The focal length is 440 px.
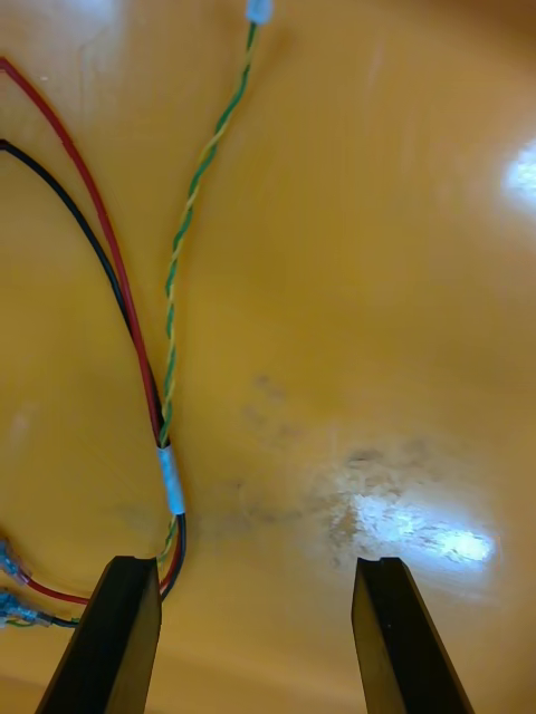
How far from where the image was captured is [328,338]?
114 millimetres

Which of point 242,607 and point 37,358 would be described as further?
point 242,607

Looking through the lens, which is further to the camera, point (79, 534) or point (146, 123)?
point (79, 534)

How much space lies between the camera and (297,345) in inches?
4.51

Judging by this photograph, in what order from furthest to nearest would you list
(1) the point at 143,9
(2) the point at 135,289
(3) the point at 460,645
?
(3) the point at 460,645 > (2) the point at 135,289 > (1) the point at 143,9

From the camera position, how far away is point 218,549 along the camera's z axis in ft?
0.476

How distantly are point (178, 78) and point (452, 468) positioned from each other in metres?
0.123

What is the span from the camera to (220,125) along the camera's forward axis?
0.094 meters

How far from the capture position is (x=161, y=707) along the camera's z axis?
0.601 ft

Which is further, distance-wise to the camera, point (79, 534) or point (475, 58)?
point (79, 534)

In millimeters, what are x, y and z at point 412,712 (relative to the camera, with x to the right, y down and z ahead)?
(23, 54, 66)

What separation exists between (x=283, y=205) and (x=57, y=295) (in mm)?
60

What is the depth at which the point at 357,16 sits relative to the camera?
8.6 cm

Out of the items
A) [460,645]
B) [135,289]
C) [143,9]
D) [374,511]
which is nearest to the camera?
[143,9]

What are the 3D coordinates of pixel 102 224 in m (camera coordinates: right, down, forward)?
(-0.037, -0.031, 0.103)

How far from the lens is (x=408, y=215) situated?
0.101m

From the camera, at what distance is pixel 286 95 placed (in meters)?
0.091

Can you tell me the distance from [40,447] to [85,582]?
0.058 m

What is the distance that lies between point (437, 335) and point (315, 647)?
0.129 m

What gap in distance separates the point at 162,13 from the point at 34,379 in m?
0.093

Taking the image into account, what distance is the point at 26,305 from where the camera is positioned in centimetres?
11.2

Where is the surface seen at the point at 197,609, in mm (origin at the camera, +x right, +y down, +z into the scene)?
(-22, 91, 157)

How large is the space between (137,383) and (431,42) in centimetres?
10.3
